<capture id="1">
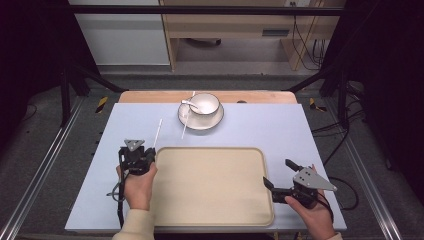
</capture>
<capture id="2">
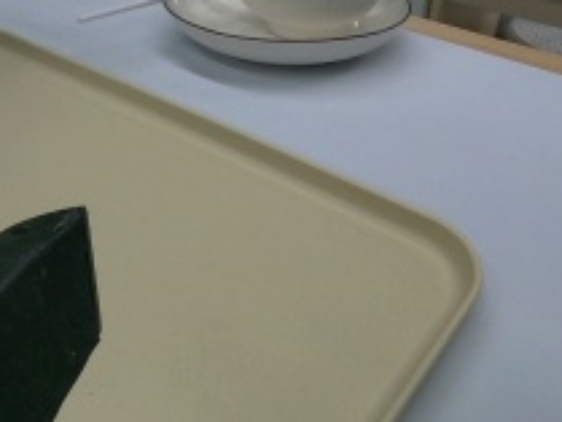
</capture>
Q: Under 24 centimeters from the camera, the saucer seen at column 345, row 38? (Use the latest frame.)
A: Nope
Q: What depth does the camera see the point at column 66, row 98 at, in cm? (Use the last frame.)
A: 34.4 centimeters
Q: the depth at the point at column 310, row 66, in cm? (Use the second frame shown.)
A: 40.1 centimeters
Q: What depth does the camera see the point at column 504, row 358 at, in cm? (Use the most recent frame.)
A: 20.7 centimeters
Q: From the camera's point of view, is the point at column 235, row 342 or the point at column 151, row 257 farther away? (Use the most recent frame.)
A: The point at column 151, row 257
